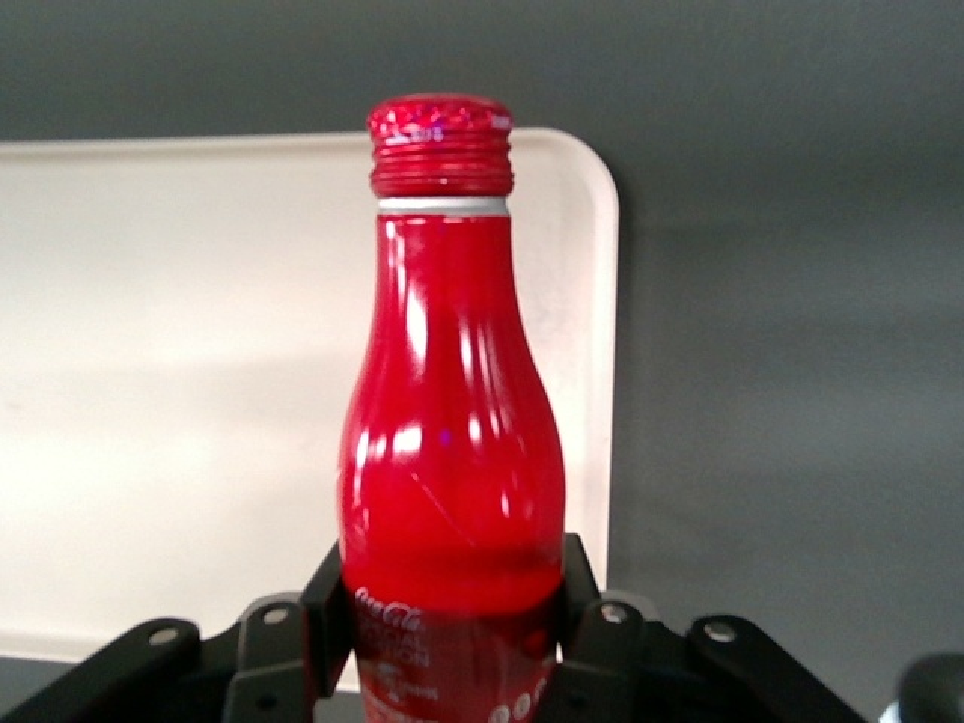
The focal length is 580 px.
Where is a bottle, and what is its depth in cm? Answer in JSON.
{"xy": [449, 475], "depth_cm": 10.7}
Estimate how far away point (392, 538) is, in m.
0.111
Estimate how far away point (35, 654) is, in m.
0.321
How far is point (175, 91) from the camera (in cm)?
27.1
